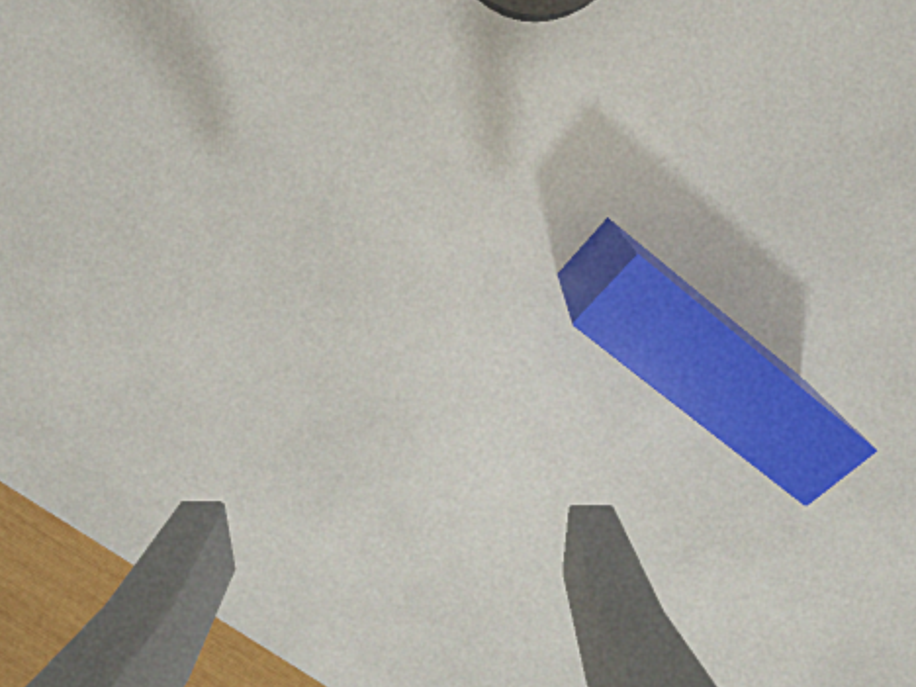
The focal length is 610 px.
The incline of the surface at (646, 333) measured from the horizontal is 0°.
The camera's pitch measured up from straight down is 23°.
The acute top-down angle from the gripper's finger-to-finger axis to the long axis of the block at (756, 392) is 37°.
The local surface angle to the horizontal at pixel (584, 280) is 90°.
